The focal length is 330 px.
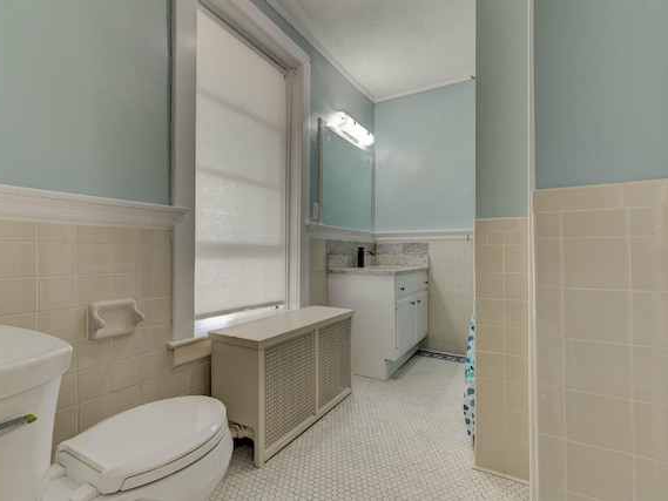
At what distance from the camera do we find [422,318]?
2.96 m

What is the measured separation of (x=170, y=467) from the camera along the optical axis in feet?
2.83

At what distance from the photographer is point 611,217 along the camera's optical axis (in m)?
0.64

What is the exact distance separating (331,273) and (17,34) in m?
2.10

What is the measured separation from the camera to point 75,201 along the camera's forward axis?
111cm

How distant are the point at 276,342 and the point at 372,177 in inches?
94.2

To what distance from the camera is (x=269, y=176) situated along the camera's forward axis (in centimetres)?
219

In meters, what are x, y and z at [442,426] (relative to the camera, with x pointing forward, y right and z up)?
(1.78, 0.58, -0.95)

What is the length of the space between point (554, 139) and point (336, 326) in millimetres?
1556

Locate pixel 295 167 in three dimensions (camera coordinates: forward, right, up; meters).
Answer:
(2.31, -0.28, 0.59)

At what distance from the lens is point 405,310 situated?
258 centimetres

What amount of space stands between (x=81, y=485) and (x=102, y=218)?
0.85 m

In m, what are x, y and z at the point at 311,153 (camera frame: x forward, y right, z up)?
(2.46, -0.17, 0.74)

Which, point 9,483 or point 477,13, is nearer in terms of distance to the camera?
point 9,483

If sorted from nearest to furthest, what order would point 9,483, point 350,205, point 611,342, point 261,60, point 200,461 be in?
point 9,483, point 611,342, point 200,461, point 261,60, point 350,205

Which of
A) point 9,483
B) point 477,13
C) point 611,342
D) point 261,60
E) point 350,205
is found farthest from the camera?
point 350,205

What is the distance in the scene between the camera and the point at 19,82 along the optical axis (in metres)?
1.00

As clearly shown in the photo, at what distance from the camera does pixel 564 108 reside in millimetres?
687

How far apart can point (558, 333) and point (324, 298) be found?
2021mm

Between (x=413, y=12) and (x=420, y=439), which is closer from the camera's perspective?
(x=420, y=439)

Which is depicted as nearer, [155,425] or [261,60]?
[155,425]

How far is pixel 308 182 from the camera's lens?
2.36 metres

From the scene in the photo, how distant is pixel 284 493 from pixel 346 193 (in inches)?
89.5
